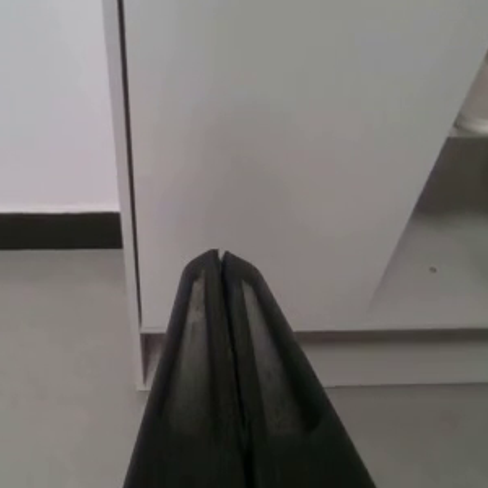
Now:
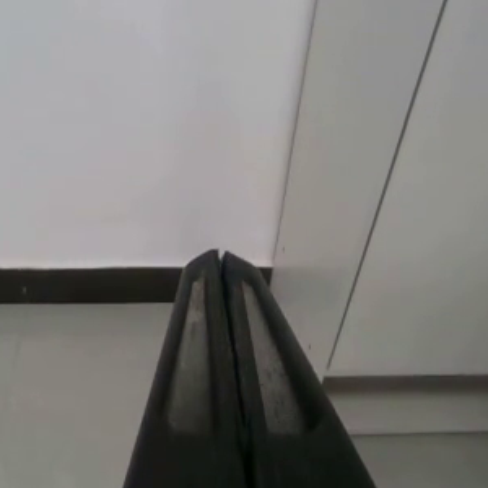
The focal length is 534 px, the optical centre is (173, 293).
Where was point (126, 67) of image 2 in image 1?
out of view
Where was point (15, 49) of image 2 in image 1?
out of view
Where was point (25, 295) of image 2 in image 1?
out of view
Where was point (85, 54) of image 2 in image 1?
out of view
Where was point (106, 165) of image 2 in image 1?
out of view
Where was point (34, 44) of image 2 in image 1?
out of view
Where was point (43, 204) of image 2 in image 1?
out of view
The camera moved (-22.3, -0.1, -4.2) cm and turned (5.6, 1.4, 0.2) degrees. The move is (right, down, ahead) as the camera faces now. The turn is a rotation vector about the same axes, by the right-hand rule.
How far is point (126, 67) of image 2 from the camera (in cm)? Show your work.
Same point in image 1: out of view, so can't triangulate
Depth by eye ≈ 60.7 cm
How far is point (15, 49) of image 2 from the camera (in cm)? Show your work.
Same point in image 1: out of view, so can't triangulate
Depth by eye ≈ 58.9 cm
